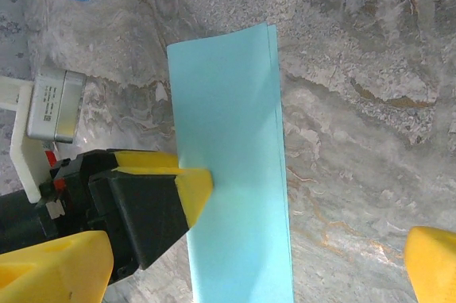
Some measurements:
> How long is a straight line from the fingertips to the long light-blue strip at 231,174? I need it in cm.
13.1 cm.
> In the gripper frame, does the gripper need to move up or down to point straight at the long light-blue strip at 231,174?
Down.
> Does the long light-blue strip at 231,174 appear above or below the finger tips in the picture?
Above.
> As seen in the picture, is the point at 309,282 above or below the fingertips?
Below.
